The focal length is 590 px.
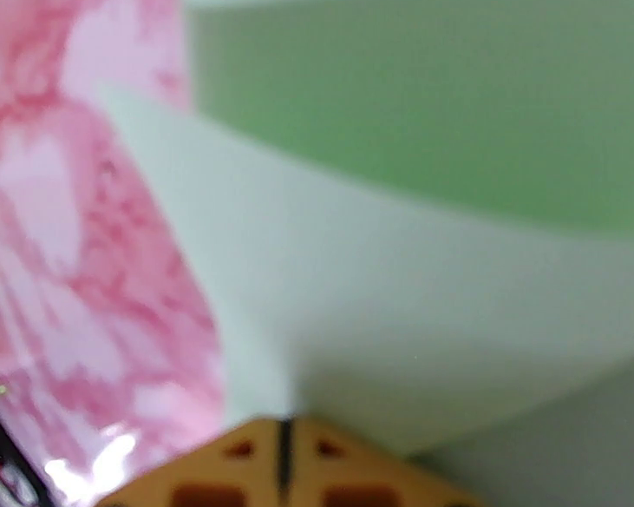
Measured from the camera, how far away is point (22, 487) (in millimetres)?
340

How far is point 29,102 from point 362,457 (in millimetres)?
118

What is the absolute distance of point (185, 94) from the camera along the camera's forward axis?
0.292 feet

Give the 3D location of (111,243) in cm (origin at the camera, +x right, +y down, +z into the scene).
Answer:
(-4.6, -0.1, 12.4)

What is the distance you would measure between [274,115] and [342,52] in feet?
0.05

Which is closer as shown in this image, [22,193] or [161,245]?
[161,245]

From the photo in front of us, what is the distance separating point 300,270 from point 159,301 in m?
0.05

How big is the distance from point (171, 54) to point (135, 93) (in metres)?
0.01

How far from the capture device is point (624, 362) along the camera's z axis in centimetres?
5.6

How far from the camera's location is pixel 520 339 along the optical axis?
6.4cm

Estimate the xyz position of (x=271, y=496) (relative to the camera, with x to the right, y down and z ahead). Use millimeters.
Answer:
(-6, 32, 71)

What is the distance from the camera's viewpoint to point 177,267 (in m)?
0.11

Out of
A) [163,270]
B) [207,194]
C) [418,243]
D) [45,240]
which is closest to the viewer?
[418,243]

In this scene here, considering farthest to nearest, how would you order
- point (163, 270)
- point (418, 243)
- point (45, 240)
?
point (45, 240), point (163, 270), point (418, 243)

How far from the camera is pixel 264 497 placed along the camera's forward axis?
71 mm

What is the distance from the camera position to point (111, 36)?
99mm

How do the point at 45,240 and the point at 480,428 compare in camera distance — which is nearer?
the point at 480,428

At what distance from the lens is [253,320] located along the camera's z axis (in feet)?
0.31

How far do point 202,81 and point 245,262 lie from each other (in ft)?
0.09

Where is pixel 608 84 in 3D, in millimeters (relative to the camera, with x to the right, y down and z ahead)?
(28, -15, 48)

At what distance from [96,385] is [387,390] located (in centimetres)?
11.4

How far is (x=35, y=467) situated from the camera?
30.1 cm

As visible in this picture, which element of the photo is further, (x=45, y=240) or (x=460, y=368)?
(x=45, y=240)
